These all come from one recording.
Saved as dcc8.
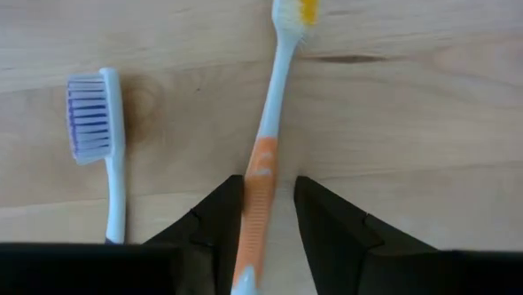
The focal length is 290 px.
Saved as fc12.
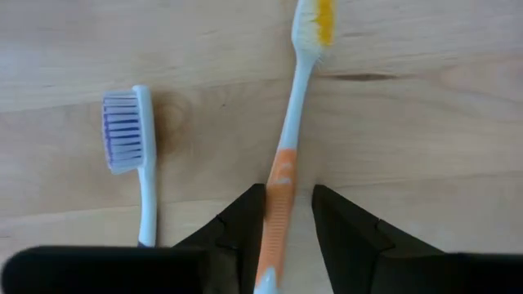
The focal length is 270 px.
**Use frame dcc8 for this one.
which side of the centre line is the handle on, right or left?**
left

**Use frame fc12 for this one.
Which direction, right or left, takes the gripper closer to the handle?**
left

